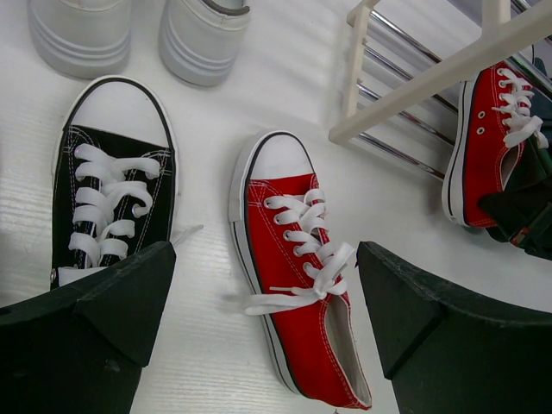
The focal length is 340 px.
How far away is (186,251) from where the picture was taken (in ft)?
0.96

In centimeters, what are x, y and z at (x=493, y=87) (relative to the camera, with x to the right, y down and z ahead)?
(25.8, -14.9, 40.0)

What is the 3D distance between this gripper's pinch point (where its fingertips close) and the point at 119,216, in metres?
0.12

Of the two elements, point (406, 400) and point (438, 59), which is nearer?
point (406, 400)

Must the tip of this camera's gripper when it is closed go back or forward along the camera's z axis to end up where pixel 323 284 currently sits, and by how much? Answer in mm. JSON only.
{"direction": "forward", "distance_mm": 115}

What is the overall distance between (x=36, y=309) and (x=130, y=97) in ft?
0.70

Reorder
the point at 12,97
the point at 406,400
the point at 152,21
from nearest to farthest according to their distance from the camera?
the point at 406,400 < the point at 12,97 < the point at 152,21

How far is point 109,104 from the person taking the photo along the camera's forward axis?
0.24 m

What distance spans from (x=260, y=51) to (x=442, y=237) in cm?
33.3

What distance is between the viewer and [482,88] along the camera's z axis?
40.7cm

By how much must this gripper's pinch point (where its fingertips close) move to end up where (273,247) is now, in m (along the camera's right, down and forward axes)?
(0.002, 0.014, 0.140)

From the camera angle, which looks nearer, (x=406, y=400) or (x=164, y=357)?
(x=406, y=400)

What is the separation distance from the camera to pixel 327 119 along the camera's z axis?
391 mm

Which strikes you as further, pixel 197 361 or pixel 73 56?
pixel 197 361

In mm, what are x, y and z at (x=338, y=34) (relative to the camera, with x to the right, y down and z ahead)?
(76, -224, 422)

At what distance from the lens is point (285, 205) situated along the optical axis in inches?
11.28

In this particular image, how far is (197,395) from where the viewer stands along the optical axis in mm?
278

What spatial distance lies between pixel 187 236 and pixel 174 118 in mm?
108

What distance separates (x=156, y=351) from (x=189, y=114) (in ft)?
0.68

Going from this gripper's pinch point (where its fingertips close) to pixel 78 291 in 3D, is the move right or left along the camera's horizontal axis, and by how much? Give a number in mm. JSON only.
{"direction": "left", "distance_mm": 48}

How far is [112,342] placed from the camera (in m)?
0.10

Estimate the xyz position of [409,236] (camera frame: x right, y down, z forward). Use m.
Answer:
(0.166, 0.032, 0.427)

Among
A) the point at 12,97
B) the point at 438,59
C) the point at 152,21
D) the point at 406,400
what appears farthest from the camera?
the point at 438,59

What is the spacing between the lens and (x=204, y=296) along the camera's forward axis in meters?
0.29

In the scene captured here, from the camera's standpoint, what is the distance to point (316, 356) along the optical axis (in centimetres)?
28.3

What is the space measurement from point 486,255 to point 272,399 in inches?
15.16

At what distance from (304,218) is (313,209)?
13 mm
